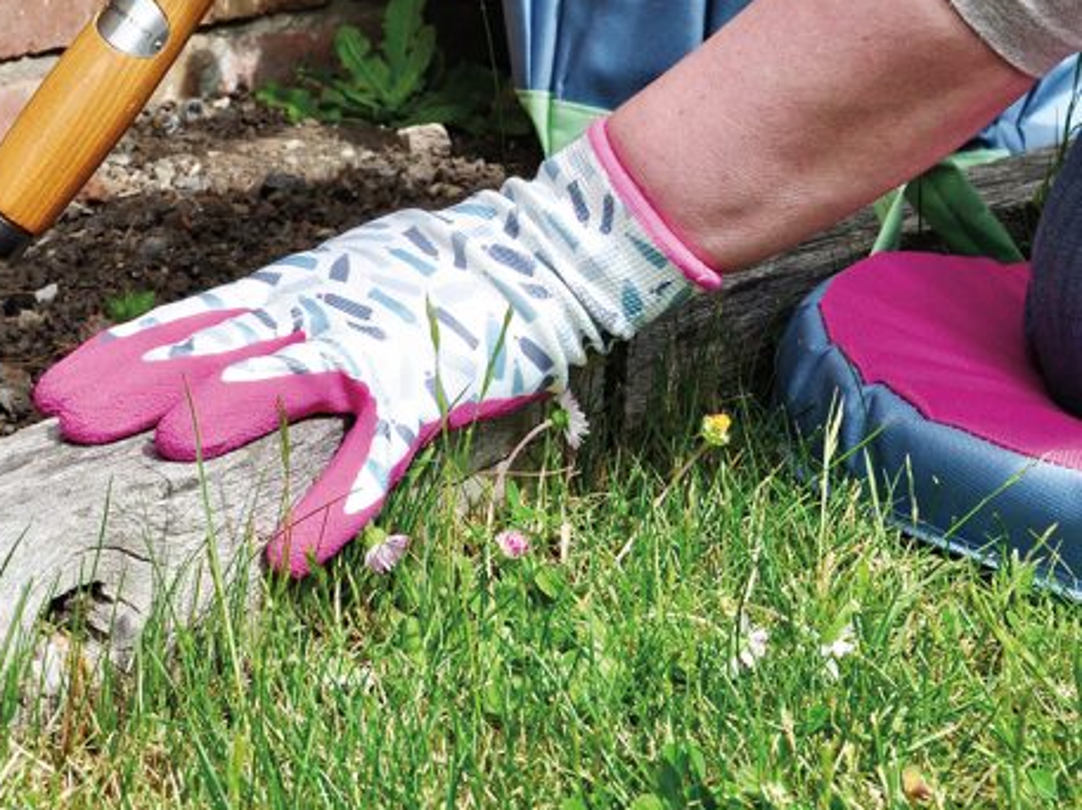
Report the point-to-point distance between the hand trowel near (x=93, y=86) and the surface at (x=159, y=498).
about 0.172 m
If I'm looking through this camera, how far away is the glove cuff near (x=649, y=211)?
about 1.122 m
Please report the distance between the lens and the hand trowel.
about 1.154 m
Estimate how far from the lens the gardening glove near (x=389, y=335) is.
about 1.116 m
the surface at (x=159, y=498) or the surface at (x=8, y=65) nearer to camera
the surface at (x=159, y=498)
